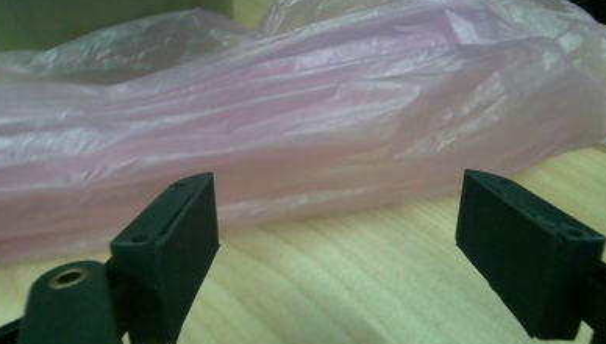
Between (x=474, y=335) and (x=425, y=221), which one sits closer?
(x=474, y=335)

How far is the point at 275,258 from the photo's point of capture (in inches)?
5.86

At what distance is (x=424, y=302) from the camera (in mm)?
139

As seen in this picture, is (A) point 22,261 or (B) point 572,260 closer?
(B) point 572,260

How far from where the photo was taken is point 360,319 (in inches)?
5.28

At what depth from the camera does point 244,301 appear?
137 mm

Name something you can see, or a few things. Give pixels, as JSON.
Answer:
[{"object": "bag", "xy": [316, 113]}]

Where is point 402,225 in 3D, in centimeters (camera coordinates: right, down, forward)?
(4.7, 2.6, 16.1)

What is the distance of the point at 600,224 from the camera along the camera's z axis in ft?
0.542

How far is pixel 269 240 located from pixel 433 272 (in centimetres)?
7.3

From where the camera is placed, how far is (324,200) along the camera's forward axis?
0.162m

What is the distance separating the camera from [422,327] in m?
0.133

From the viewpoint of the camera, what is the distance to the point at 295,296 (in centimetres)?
13.9

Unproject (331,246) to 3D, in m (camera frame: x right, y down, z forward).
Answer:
(0.013, 0.033, 0.153)

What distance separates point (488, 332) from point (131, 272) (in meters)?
0.133

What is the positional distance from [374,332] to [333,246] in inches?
1.52

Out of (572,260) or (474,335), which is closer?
(572,260)

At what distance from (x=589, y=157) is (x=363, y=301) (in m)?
0.166
